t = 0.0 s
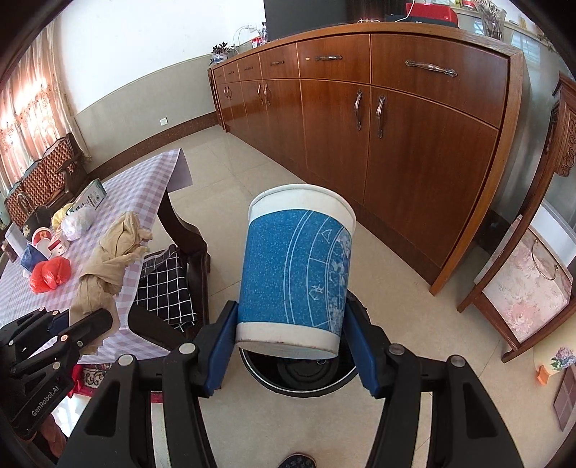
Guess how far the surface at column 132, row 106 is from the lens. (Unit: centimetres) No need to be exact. 166cm
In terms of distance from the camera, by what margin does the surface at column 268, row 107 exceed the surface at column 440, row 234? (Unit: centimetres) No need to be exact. 54cm
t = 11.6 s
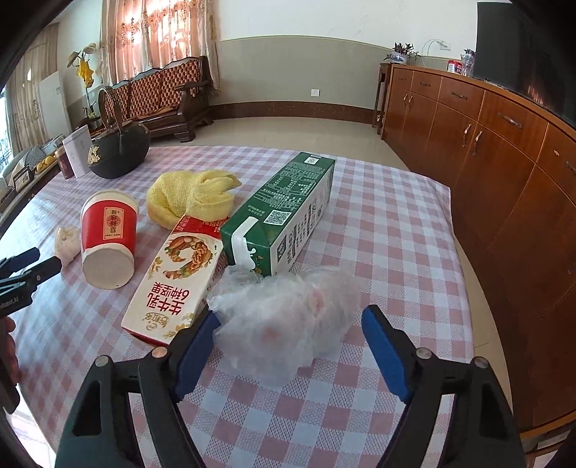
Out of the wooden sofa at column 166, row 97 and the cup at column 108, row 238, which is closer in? The cup
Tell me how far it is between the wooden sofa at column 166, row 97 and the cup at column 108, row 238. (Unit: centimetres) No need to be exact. 255cm
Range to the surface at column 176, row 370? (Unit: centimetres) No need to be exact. 6cm
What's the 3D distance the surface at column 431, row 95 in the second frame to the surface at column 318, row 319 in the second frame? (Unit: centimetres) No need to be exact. 149cm
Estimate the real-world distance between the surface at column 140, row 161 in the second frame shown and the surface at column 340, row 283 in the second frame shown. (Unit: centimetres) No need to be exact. 44cm
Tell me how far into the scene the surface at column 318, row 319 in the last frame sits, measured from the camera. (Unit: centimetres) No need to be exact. 10cm
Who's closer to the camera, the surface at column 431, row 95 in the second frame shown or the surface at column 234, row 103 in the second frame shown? The surface at column 431, row 95 in the second frame shown
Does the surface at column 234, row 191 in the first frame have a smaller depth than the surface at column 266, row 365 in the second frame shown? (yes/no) No
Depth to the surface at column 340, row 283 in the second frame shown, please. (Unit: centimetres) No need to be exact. 12cm
